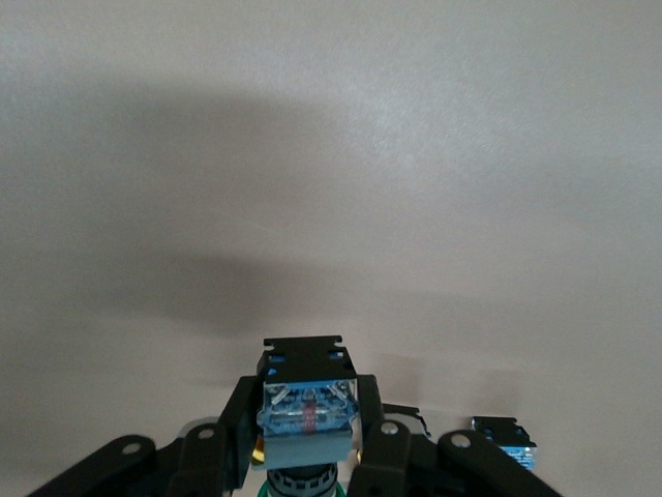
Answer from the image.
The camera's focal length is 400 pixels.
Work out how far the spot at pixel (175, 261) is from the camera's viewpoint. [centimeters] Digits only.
23.4
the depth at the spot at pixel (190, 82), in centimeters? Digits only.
20.5
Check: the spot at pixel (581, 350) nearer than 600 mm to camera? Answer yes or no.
Yes.
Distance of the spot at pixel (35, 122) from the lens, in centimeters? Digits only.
20.6
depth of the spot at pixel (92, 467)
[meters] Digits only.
0.099
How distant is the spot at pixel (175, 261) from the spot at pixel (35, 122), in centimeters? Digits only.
10.0
